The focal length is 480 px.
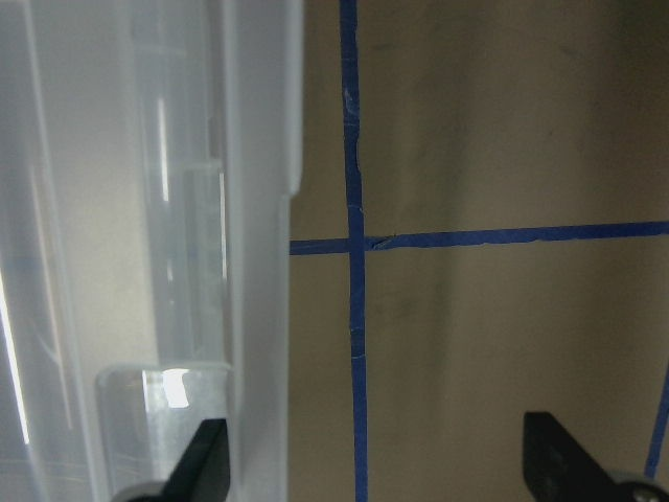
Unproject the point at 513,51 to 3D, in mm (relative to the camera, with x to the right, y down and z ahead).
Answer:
(103, -117, 288)

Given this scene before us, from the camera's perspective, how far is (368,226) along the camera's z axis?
316 millimetres

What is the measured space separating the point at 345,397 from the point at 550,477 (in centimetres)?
23.9

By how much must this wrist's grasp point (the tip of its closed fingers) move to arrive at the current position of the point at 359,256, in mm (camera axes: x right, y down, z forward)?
(1, -54, 163)

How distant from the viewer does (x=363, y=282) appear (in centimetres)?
32.8

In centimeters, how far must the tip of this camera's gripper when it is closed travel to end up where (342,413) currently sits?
21.1

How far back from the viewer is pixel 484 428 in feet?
1.220

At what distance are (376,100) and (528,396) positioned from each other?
24.6cm

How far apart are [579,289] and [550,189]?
0.254 ft

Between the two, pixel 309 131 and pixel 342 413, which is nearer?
pixel 309 131

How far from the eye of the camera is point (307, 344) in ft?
1.118

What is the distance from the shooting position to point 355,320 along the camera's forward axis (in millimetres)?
337

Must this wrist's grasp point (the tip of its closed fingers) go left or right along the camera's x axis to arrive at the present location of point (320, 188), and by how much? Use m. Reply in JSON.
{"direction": "left", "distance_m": 0.024}

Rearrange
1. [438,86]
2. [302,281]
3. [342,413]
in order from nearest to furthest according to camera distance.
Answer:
[438,86] → [302,281] → [342,413]

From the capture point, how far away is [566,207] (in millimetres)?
320

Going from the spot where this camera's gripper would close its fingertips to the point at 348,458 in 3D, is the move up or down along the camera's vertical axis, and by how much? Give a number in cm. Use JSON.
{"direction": "down", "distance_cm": 10.3}

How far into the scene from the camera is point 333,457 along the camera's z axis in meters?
0.372

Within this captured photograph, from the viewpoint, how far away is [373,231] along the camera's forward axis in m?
0.317

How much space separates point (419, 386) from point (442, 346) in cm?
3.6

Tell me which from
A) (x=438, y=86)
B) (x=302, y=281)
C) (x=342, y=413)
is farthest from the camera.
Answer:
(x=342, y=413)

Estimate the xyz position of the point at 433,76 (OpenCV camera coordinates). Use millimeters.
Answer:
(55, -102, 289)

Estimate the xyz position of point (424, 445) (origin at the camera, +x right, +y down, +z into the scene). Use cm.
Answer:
(6.5, 15.3, 37.4)

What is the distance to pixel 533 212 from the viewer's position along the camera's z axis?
320mm

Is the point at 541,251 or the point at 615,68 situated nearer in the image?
the point at 615,68

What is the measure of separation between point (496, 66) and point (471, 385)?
222mm

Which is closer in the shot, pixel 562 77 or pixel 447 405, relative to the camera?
pixel 562 77

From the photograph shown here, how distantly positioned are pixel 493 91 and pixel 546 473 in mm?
229
